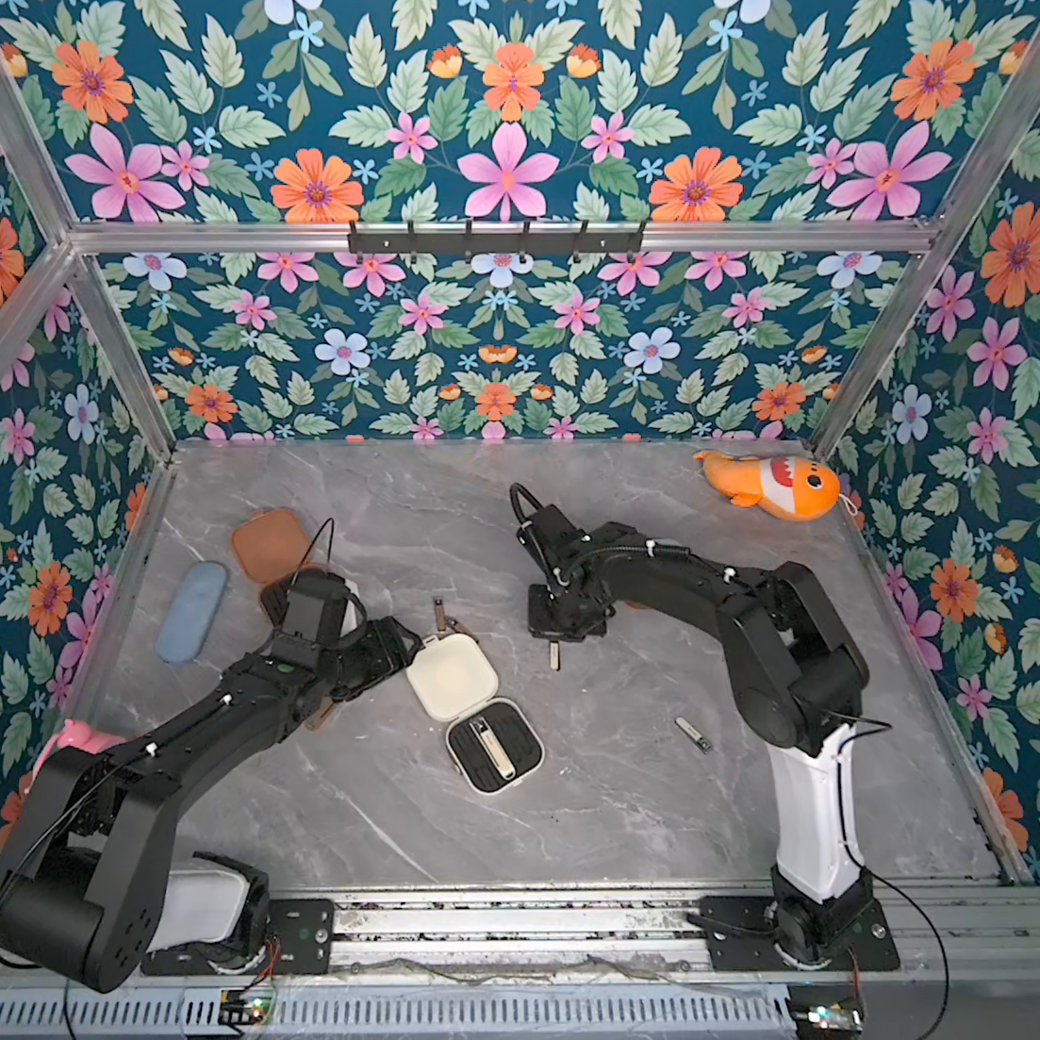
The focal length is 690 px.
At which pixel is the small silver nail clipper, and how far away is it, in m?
(698, 739), 0.887 m
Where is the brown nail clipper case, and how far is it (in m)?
(268, 545), 1.072 m
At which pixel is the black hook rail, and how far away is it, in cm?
(408, 241), 94.0 cm
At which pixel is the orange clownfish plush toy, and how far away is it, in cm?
(786, 486), 106.1 cm
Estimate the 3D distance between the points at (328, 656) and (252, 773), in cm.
24.0
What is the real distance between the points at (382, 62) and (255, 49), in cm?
14.2
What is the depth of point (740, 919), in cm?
75.6
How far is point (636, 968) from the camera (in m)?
0.739
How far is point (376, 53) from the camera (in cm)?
78.7
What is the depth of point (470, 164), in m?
0.884
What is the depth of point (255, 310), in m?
1.059
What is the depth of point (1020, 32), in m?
0.776
